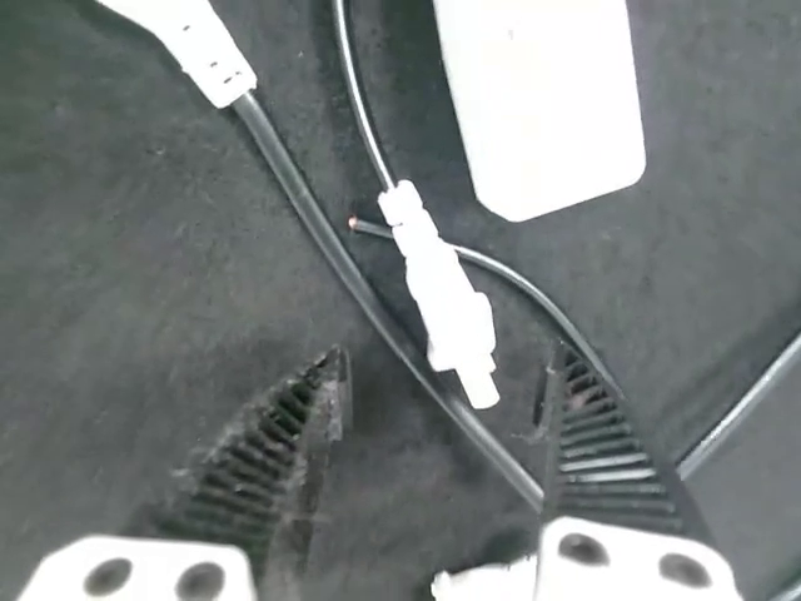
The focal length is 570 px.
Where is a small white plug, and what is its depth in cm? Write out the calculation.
Position in the image: (442, 302)
Endpoints: (412, 183), (483, 409)
Span in the image = sqrt((483 - 412)**2 + (409 - 183)**2) = 237 px
Actual span ~ 5.5 cm
Depth = focal length * actual span / span in the image = 570 * 5.5 / 237 = 13.2 cm
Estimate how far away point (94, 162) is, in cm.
11.5
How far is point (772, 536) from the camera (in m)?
0.204
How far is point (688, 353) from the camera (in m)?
0.162
